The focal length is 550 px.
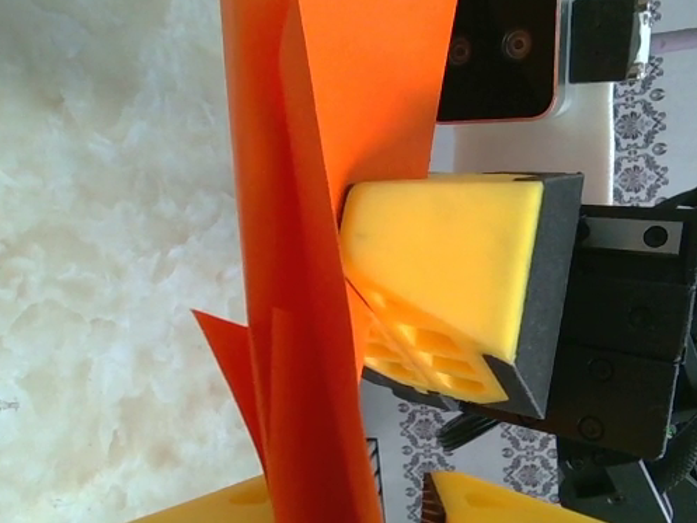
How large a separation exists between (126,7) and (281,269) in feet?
1.141

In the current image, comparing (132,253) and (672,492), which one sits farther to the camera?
(132,253)

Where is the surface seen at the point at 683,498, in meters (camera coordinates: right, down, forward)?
(0.144, 0.102, 0.225)

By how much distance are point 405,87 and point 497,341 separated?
1.97 inches

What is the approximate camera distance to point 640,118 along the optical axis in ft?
2.004

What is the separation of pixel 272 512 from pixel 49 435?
247 mm

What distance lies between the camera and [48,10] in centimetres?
29.6

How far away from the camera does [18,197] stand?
10.53 inches

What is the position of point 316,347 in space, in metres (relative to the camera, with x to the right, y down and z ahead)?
(-0.004, 0.011, 0.070)

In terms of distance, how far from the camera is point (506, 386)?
0.111 metres

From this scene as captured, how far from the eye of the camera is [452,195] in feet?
0.319

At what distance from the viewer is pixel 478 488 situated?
3.12 inches

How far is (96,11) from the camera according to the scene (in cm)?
32.7

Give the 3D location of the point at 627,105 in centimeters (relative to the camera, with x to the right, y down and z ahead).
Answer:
(31.2, -17.4, 61.5)

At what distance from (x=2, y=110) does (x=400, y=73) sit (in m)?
0.237

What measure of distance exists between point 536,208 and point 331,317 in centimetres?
5.0

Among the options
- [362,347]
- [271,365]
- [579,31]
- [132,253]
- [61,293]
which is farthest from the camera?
[132,253]

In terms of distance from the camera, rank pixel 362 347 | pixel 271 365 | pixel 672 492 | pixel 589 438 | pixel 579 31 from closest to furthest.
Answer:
pixel 271 365 < pixel 362 347 < pixel 589 438 < pixel 579 31 < pixel 672 492

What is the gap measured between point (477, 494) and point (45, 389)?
0.838 feet

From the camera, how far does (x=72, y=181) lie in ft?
0.980

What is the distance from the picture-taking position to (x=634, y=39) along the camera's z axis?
0.489 feet

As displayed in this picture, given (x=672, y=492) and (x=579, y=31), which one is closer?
(x=579, y=31)

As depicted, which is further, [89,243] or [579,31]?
[89,243]
